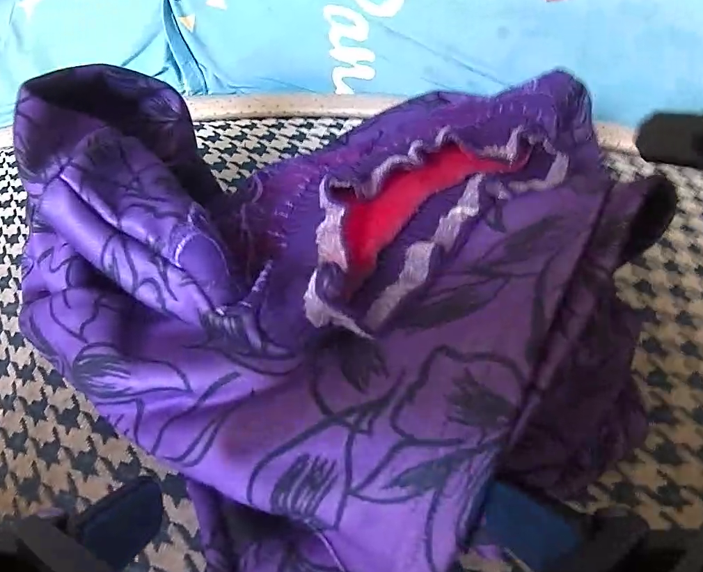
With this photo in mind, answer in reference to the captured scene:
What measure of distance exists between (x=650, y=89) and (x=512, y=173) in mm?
292

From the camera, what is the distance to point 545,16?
1.263ft

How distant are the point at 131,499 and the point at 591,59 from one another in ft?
1.522

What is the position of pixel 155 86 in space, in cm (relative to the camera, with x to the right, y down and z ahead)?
(-10.5, -11.3, 25.7)

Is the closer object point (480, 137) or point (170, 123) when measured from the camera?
point (480, 137)

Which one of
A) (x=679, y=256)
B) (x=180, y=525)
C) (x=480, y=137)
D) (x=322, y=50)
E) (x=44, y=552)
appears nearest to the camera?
(x=44, y=552)

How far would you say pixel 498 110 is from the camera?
0.244m

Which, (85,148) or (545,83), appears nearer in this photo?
(85,148)

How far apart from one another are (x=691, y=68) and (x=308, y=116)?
35.7cm

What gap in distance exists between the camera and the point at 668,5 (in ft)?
1.156

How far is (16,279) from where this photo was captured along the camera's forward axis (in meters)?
0.314

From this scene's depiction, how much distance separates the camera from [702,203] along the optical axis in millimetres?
339

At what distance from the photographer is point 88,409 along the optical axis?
236 millimetres

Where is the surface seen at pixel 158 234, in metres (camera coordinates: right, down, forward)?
(-0.068, -0.020, 0.176)

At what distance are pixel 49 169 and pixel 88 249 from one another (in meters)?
0.044

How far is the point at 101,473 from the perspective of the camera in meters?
0.210

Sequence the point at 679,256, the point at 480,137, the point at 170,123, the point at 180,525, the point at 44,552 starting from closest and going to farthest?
1. the point at 44,552
2. the point at 180,525
3. the point at 480,137
4. the point at 170,123
5. the point at 679,256

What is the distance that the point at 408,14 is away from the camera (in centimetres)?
40.6

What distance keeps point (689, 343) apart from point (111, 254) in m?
0.292

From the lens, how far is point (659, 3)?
35.4 cm

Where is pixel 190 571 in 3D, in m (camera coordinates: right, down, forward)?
(-0.064, 0.112, 0.177)

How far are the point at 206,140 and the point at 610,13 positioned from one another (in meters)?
0.369

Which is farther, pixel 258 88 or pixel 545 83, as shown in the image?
pixel 258 88
